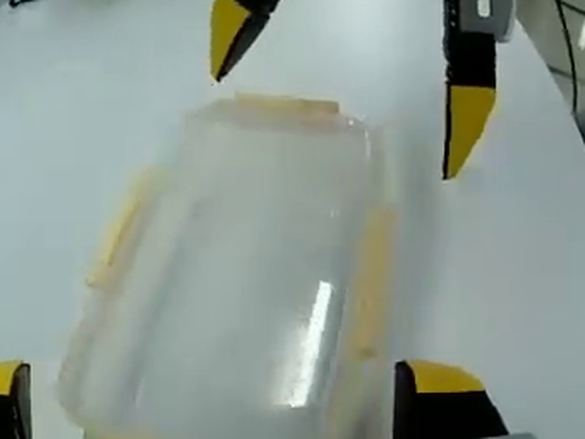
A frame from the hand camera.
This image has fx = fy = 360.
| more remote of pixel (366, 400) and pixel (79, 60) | Pixel (79, 60) |
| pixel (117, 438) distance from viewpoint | 15 centimetres |
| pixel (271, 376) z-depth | 18 centimetres |
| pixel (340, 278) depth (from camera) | 21 centimetres |
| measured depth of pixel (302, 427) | 16 centimetres |
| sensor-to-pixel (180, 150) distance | 27 centimetres |
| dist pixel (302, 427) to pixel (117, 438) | 10 centimetres |
